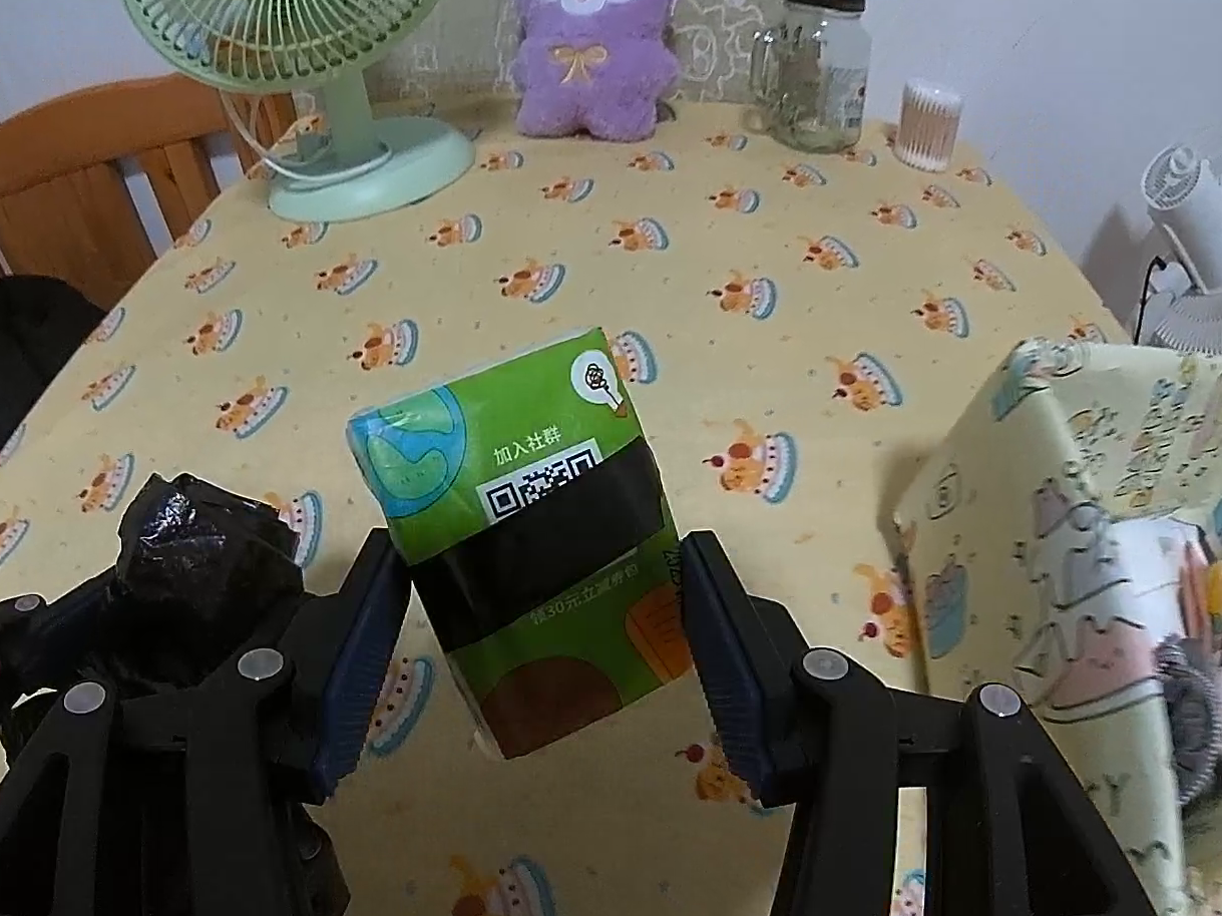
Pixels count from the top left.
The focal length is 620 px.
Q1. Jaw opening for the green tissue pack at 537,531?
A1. Looks like 4.9 centimetres.

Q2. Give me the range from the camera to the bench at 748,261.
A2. Looks like 33.9 centimetres.

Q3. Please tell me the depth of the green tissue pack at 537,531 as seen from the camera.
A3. The depth is 10.7 centimetres.

